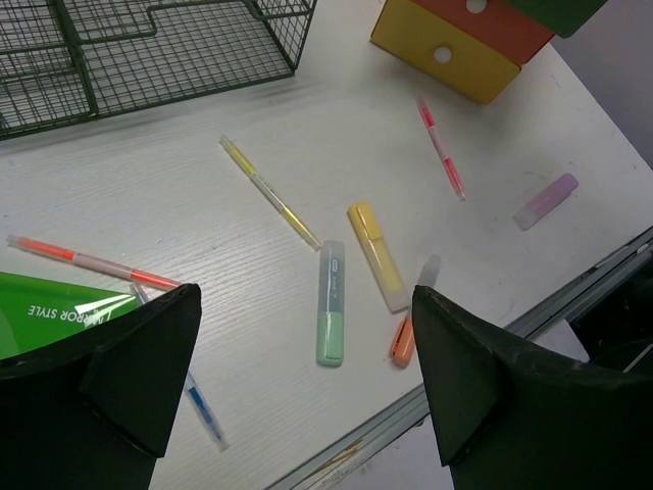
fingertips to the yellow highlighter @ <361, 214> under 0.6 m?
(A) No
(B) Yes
B
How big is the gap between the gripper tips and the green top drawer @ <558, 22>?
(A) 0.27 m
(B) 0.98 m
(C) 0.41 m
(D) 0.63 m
C
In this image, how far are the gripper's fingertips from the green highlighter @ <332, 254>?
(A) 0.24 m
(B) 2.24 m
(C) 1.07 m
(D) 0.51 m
A
